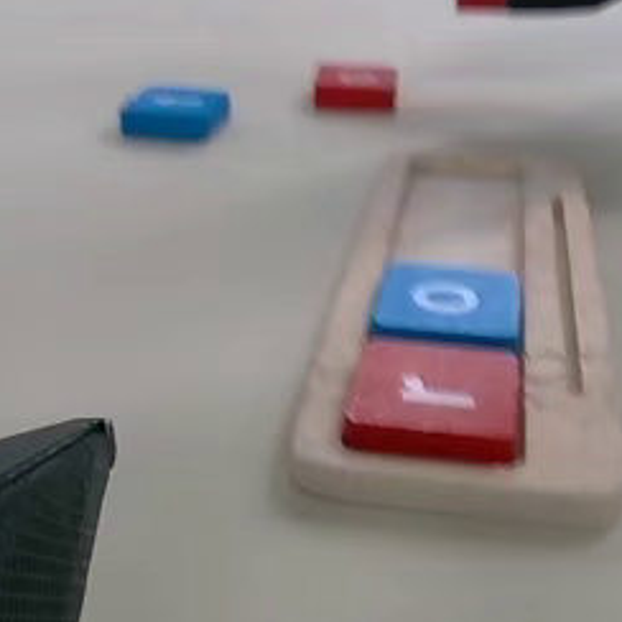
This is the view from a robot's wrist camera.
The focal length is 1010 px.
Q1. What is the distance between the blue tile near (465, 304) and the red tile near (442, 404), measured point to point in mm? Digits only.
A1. 37

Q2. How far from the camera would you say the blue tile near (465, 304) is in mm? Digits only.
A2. 202

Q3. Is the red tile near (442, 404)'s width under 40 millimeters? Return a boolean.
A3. true

